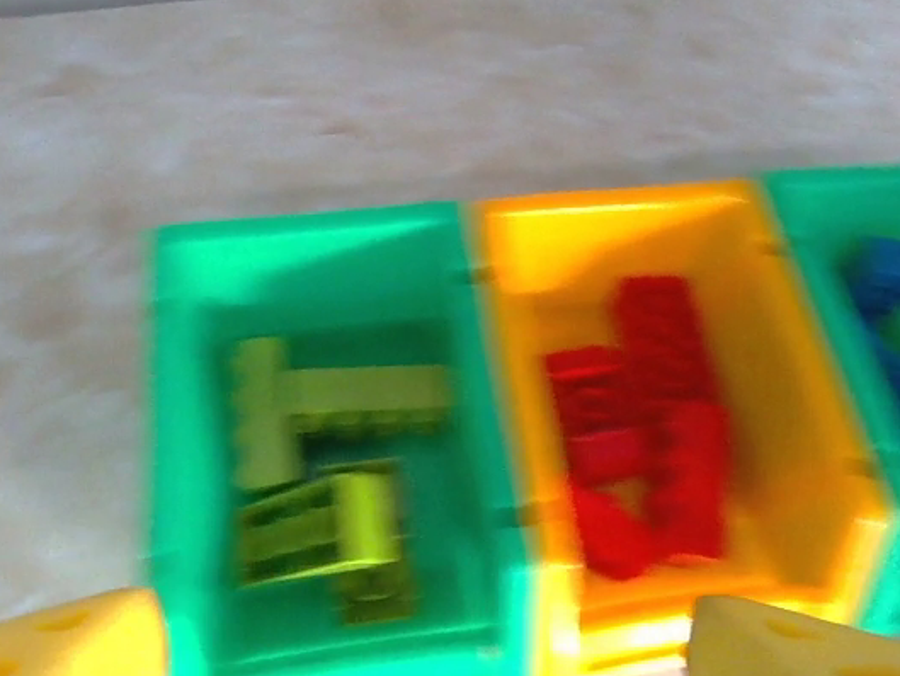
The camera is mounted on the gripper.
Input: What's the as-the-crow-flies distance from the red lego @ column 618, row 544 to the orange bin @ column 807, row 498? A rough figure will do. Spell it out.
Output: Seven centimetres
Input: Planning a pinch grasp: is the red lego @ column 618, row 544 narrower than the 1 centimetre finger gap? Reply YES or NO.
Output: NO
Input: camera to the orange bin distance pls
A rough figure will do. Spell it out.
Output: Twenty-five centimetres
